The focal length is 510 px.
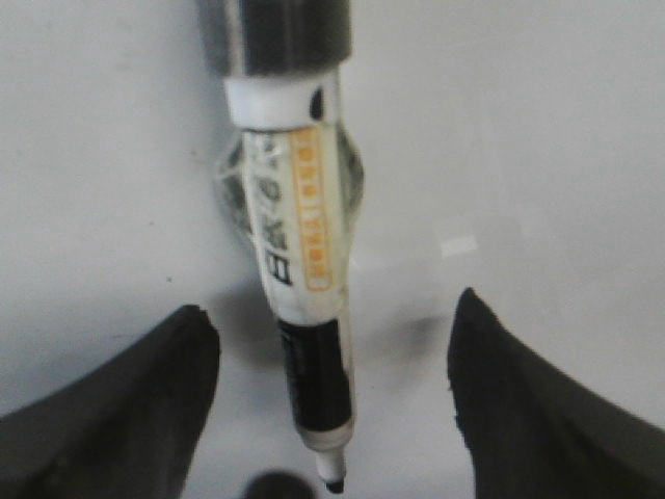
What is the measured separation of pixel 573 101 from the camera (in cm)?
11.5

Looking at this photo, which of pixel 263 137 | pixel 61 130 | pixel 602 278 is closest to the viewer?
pixel 263 137

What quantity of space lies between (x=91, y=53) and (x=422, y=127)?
0.067 m

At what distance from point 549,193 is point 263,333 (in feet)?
0.263

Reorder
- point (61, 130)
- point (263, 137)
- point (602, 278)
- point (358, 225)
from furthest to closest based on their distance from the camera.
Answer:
point (602, 278) > point (358, 225) > point (61, 130) > point (263, 137)

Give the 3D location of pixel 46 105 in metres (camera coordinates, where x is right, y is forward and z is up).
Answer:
(-0.055, 0.098, 0.023)

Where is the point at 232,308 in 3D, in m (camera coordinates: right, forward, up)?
(-0.025, 0.127, -0.020)

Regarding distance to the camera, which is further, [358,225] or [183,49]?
[358,225]

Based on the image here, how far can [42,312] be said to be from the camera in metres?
0.120

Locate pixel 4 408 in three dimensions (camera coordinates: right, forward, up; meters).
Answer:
(-0.085, 0.133, -0.047)

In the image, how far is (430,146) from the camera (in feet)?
0.379

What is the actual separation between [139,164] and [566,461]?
0.091 metres

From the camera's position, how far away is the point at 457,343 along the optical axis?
0.366 feet

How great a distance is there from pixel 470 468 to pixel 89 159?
156 mm

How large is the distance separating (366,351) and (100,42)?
3.93 inches

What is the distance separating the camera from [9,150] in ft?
0.330

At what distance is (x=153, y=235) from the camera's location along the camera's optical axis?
0.375 feet

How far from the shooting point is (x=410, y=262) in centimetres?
13.1

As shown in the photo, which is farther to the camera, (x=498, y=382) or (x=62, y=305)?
(x=62, y=305)

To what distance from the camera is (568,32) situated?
10.8 cm

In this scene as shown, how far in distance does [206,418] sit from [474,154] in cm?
8.7

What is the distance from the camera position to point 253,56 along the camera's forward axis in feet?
0.231

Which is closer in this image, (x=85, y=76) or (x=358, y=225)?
(x=85, y=76)
